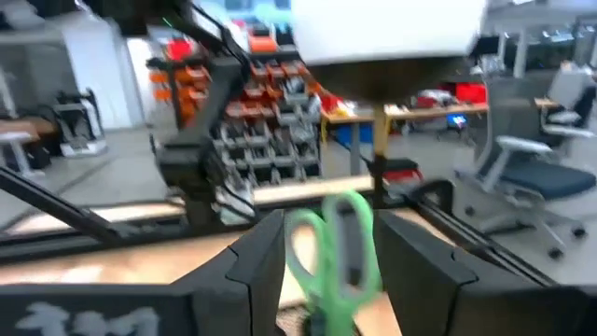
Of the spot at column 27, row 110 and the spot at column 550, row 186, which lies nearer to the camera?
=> the spot at column 550, row 186
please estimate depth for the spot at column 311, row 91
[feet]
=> 6.7 feet
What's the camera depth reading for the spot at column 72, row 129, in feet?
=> 14.2 feet
